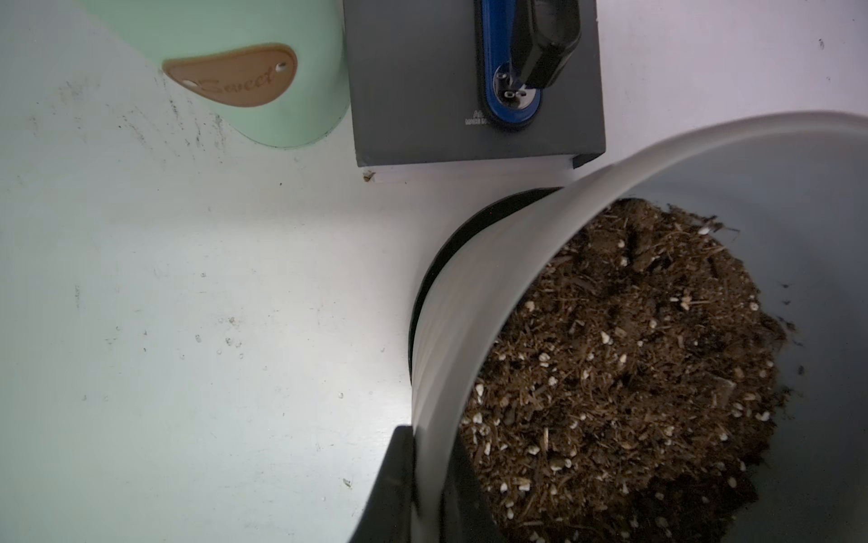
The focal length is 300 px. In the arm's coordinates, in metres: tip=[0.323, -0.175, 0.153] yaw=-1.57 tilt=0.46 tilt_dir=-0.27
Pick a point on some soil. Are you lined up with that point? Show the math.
Soil: pixel (619, 419)
Going straight down, the gripper lands at: (429, 439)
Offset right in the image ≈ 0.105 m
Offset up in the image ≈ -0.025 m (measured in the arm's xy plane; from this camera angle, the point appears above the landing spot)
Image right, in the arm's axes = (cos(yaw), sin(yaw)) = (cos(-1.57), sin(-1.57)) = (0.001, -1.000)
Image up, in the arm's axes = (-sin(yaw), cos(yaw)) = (1.000, 0.001)
Move = offset right · image right + offset up · image up = 0.105 · (0.001, -1.000) + (-0.025) · (1.000, 0.001) = (-0.025, -0.105) m
Target = tip + move = (0.323, -0.175) + (-0.025, -0.105) = (0.298, -0.280) m
Distance to move = √((-0.025)² + (-0.105)²) = 0.108 m
Lined up (within 0.02 m)? 0.108 ≥ 0.02, so no
